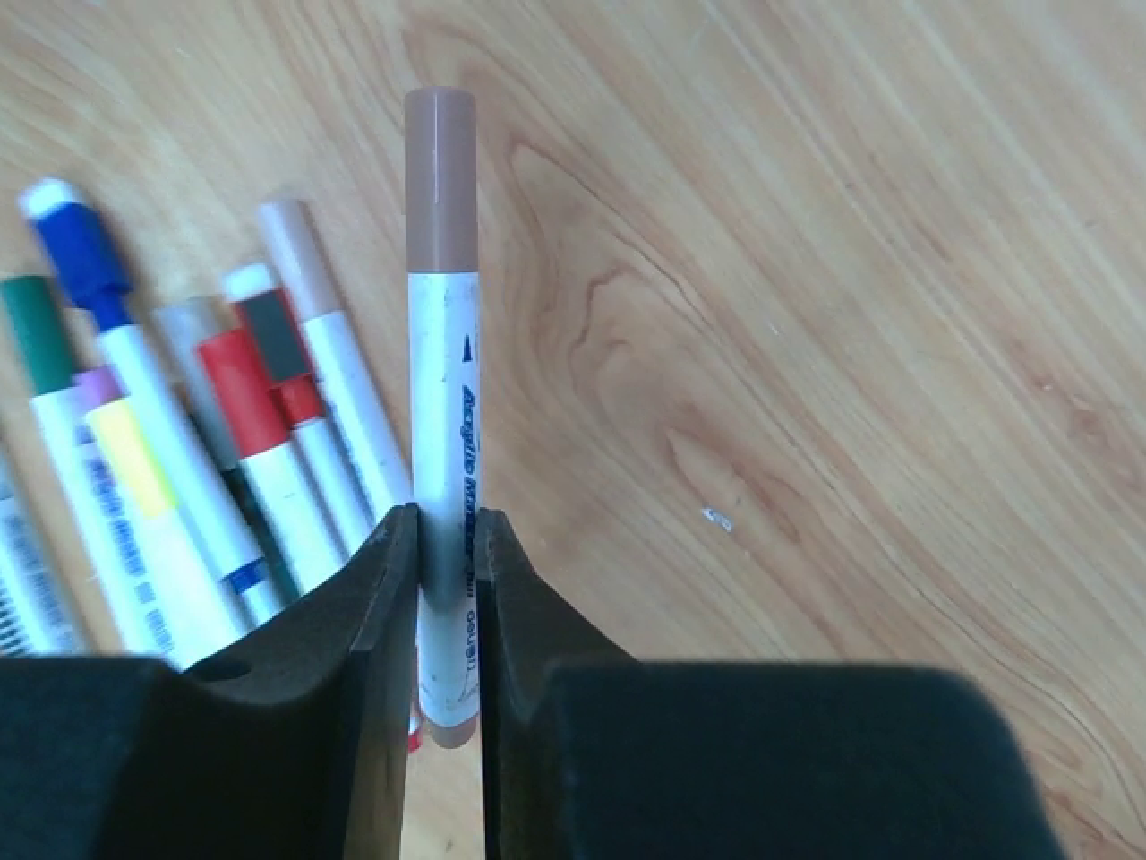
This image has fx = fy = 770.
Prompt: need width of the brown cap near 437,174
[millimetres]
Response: 12 mm.

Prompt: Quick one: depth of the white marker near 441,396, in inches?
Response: 5.3 in.

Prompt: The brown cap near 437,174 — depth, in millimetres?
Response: 126 mm.

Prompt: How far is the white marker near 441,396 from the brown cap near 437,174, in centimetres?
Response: 3.7 cm.

